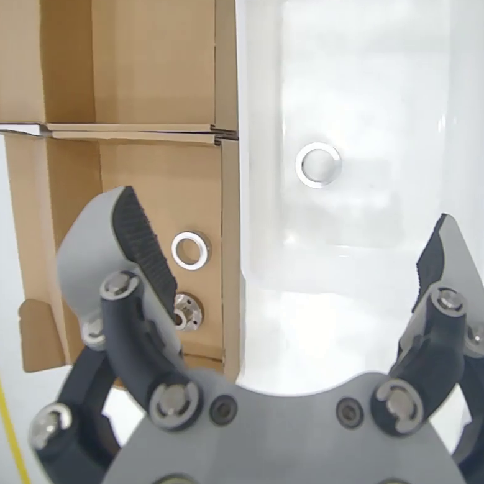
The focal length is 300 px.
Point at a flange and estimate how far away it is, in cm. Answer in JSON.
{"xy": [187, 315], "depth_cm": 38.8}
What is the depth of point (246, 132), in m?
0.25
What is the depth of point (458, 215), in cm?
31.0
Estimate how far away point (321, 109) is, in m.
0.33
